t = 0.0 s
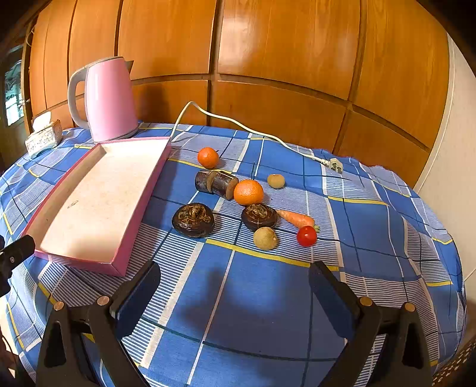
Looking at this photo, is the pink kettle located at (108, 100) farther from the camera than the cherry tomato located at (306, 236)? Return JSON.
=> {"estimate": true}
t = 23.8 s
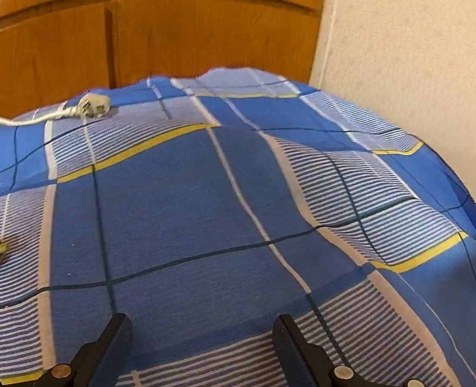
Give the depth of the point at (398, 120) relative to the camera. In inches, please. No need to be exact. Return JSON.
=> {"estimate_in": 15}
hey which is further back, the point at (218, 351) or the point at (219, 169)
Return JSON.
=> {"estimate": "point at (219, 169)"}
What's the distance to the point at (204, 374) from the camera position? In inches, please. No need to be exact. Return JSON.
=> {"estimate_in": 4}
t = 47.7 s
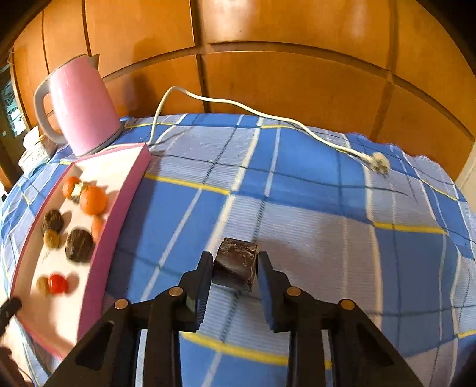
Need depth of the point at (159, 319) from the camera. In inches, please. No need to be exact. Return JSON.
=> {"estimate_in": 2}
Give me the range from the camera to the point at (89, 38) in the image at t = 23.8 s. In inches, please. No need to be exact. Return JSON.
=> {"estimate_in": 12}
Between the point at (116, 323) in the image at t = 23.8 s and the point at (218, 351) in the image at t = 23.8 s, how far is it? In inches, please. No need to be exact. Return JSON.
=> {"estimate_in": 2}
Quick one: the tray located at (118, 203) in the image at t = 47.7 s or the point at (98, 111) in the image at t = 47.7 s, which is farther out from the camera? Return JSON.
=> {"estimate": "point at (98, 111) in the image at t = 47.7 s"}
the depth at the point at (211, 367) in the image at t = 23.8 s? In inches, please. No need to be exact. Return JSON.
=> {"estimate_in": 4}
